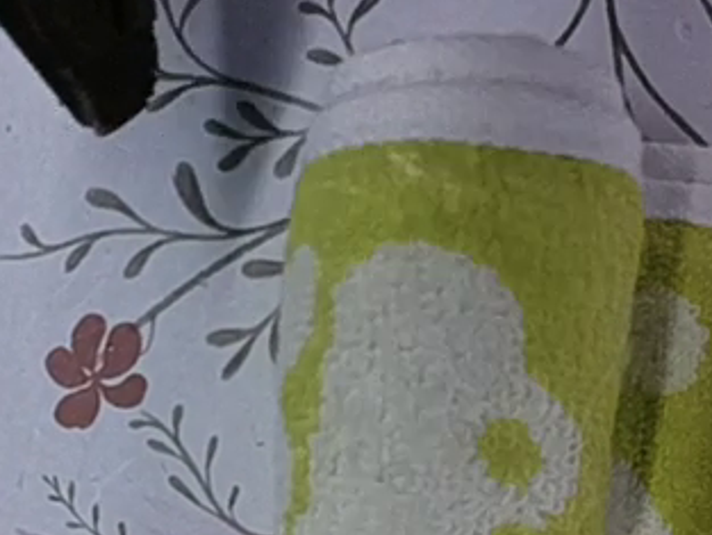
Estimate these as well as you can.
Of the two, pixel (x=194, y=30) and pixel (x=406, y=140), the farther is pixel (x=194, y=30).
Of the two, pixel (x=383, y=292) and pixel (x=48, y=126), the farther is pixel (x=48, y=126).
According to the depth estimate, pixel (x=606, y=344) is 3 inches from the camera.
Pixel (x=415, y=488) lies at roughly 3 inches from the camera.
